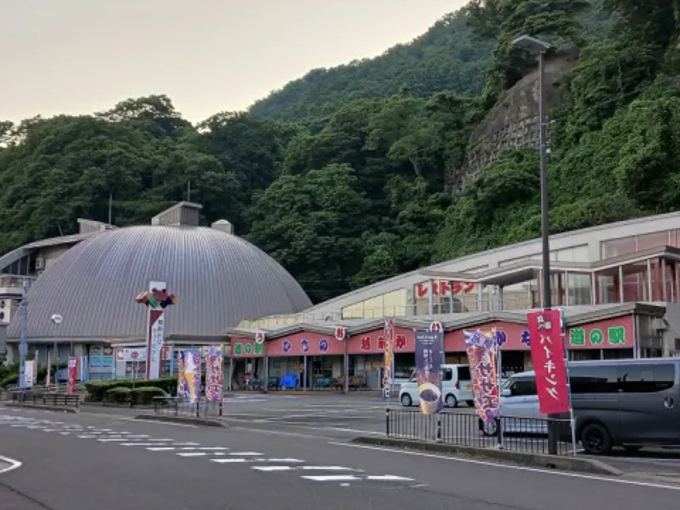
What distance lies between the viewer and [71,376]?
42424 millimetres

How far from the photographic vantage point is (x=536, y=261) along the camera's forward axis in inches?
1493

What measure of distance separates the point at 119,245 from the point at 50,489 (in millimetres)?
56314

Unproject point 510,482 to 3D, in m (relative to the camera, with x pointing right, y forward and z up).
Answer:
(2.59, 11.14, -3.44)

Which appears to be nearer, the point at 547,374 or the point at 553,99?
the point at 547,374

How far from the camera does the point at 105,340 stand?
5851cm

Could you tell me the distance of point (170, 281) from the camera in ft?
205

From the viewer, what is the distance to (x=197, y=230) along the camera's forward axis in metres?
69.1

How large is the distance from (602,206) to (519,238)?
25.3 feet

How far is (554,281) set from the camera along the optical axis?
126 ft

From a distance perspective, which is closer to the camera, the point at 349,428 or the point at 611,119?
the point at 349,428

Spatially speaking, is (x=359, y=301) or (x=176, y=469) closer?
(x=176, y=469)

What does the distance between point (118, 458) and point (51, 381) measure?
45502mm

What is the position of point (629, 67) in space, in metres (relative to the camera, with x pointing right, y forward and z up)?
(21.21, 53.14, 13.74)

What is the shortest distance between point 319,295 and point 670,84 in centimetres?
3843

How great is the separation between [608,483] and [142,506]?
6.64 m

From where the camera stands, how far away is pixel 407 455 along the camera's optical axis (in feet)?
50.1

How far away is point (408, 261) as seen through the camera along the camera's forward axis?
215 ft

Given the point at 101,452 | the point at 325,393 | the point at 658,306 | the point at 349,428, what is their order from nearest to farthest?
1. the point at 101,452
2. the point at 349,428
3. the point at 658,306
4. the point at 325,393

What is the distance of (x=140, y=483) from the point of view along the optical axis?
11.3 meters

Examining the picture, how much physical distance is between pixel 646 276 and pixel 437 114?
132ft

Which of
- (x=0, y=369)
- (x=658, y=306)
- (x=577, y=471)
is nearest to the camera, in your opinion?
(x=577, y=471)

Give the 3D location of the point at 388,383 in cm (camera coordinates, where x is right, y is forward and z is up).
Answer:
(174, 2621, -453)
